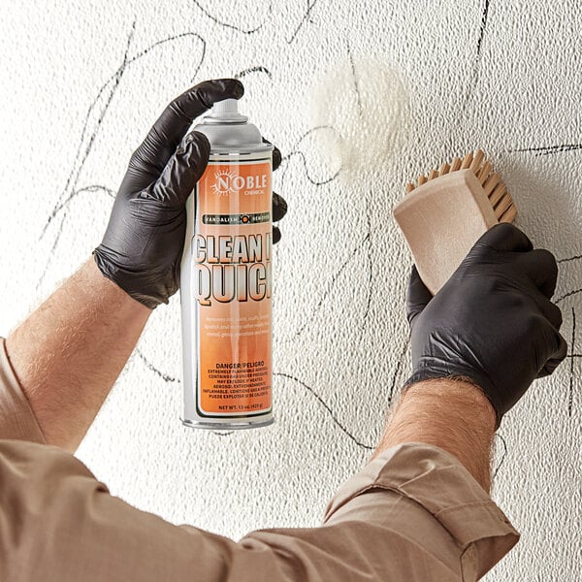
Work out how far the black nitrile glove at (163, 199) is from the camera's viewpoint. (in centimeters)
The depth is 98.0 centimeters.

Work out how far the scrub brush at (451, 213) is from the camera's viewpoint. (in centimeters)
The depth is 100.8 centimeters.

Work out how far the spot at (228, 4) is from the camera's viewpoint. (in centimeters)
The depth is 110.4 centimeters.

